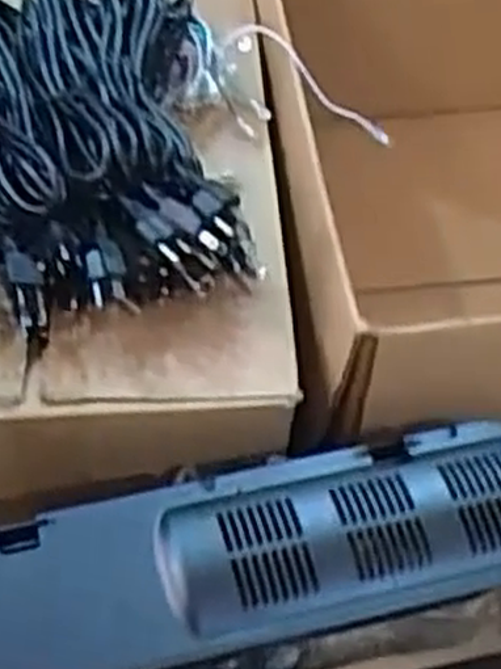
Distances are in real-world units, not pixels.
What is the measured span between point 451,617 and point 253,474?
0.16 metres

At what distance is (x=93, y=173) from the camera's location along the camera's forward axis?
28.49 inches

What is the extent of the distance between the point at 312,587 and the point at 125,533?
0.379 feet

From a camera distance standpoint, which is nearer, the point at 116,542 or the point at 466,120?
the point at 116,542

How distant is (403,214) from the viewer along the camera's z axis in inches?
42.62

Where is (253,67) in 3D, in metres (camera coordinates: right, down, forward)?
(0.002, -0.214, 0.844)

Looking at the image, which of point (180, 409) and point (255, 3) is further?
point (255, 3)

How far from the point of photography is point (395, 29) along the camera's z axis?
115.3 centimetres

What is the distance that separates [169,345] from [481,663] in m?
0.41

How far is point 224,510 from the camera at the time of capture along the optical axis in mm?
605

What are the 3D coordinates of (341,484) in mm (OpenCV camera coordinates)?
(56, 92, 620)

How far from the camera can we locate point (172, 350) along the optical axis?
0.70 m

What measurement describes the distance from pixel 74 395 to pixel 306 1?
0.67 meters

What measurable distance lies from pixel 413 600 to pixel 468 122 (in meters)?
0.77

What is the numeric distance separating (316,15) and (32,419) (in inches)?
27.49

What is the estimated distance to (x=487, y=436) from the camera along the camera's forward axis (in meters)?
0.65

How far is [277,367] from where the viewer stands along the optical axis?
2.210 ft

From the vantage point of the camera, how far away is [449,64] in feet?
3.85

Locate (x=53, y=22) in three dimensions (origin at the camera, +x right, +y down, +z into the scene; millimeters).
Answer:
(-160, -251, 847)

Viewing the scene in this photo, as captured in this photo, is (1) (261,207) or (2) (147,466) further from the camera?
(1) (261,207)

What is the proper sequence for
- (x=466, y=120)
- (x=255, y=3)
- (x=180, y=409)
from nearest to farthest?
(x=180, y=409) → (x=255, y=3) → (x=466, y=120)

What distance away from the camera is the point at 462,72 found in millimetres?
1184

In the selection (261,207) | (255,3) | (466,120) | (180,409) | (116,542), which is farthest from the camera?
(466,120)
